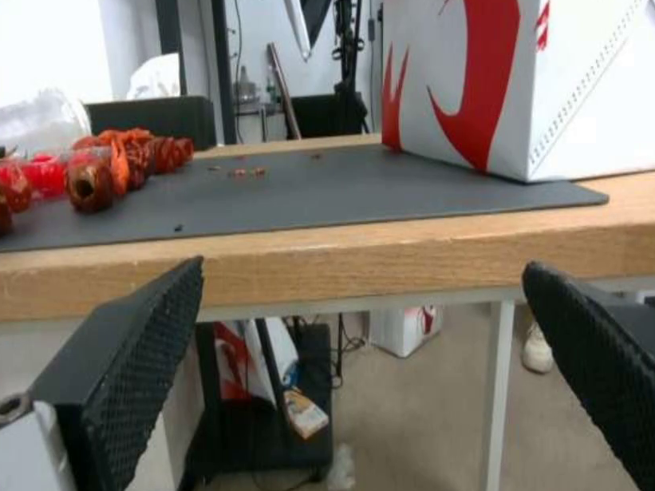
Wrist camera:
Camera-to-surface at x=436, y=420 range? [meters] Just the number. 1.301
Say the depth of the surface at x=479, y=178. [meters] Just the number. 0.298
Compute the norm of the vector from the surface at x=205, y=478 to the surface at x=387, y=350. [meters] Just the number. 0.838
